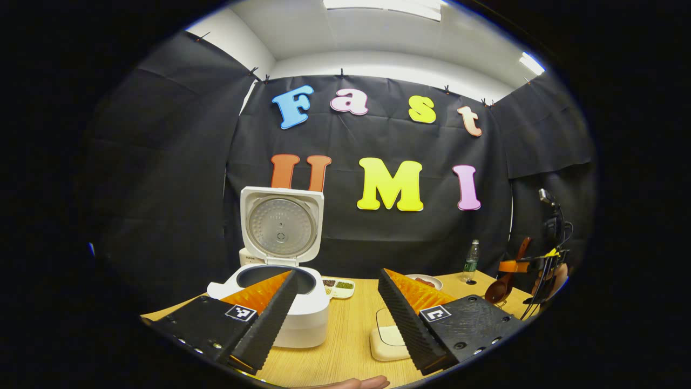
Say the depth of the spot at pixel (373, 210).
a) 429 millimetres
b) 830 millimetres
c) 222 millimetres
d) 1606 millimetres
b)
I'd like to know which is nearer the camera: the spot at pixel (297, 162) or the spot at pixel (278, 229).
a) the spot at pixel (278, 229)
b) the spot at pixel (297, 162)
a)
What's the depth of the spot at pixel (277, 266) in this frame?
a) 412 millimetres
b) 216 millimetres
a)
